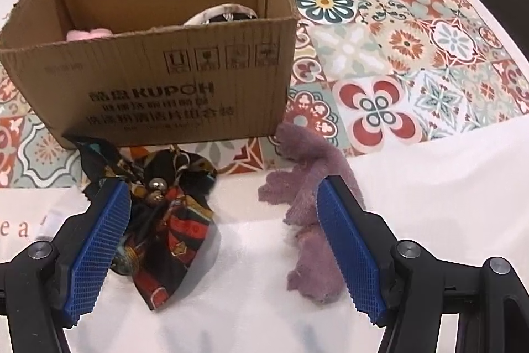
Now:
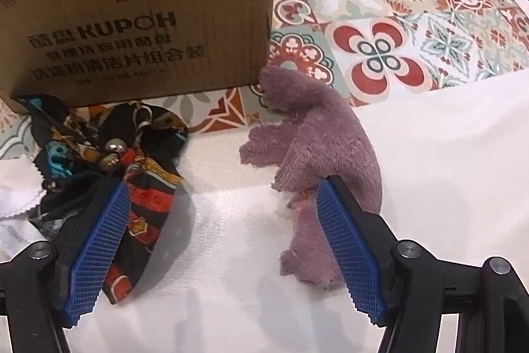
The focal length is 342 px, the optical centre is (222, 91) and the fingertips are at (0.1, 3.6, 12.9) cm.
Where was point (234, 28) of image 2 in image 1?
[259, 95]
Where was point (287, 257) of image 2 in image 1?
[292, 275]
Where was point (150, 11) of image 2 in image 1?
[194, 81]
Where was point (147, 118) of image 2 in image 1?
[185, 163]
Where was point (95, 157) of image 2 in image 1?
[143, 193]
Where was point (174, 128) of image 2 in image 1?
[206, 170]
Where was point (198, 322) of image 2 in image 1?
[221, 329]
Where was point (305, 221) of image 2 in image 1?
[308, 248]
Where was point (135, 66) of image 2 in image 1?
[176, 119]
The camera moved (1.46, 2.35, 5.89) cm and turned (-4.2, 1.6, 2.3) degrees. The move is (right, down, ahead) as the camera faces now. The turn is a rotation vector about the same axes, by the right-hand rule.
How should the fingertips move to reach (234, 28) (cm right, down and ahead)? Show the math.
Same point in image 1: (259, 95)
Lens distortion: small
Corrected for the turn = (259, 95) rotated by (4.2, -1.6, -2.3) degrees = (249, 69)
Disparity in y = 69 − 28 = 41 px
Pixels from centre = 69 − 91 = -22 px
Depth = (focal length × move down − pixels from centre × move ahead) ÷ disparity = (342 × 2.35 − (-22) × 5.89) ÷ 41 = (803.7 − (-129.58)) ÷ 41 = 933.28 ÷ 41 = 22.8 cm
Right of the camera = (x − centre x) × depth ÷ focal length = (234 − 222) × 22.8 ÷ 342 = 0.8 cm
Down from the camera = (y − centre y) × depth ÷ focal length = (28 − 91) × 22.8 ÷ 342 = -4.2 cm
From the fingertips = (right, down, depth) − fingertips = (0.8, -4.2, 22.8) − (0.1, 3.6, 12.9) = (0.7, -7.8, 9.9) cm
Between the fingers? no
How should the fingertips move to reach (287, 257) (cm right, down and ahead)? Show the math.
Same point in image 1: (292, 275)
Lens distortion: too large to triangulate
Depth by eye ≈ 19.5 cm
Right of the camera ≈ 4.0 cm
Down from the camera ≈ 10.4 cm
From the fingertips = (right, down, depth) − fingertips = (4.0, 10.4, 19.5) − (0.1, 3.6, 12.9) = (3.9, 6.8, 6.6) cm
Between the fingers? no
